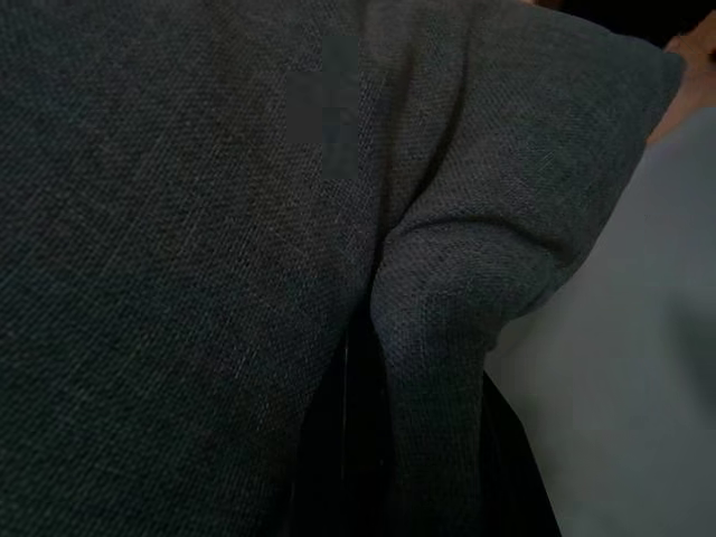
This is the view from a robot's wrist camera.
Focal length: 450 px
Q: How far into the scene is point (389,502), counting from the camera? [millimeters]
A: 64
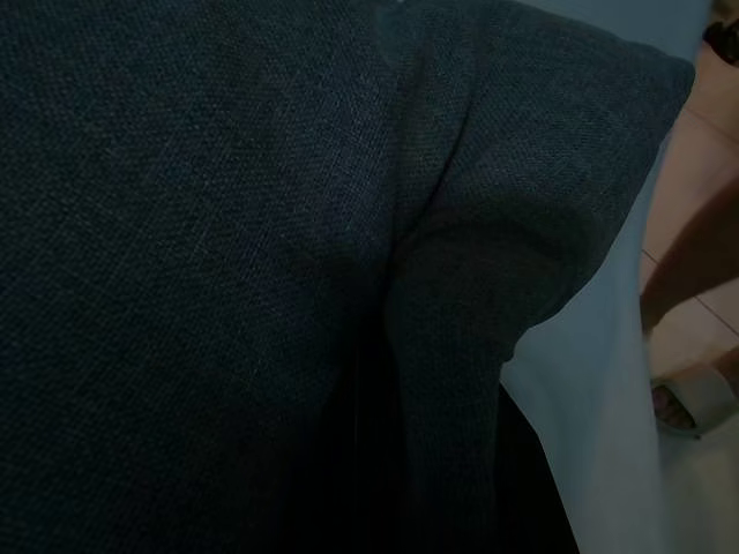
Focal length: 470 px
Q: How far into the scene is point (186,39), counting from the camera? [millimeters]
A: 69
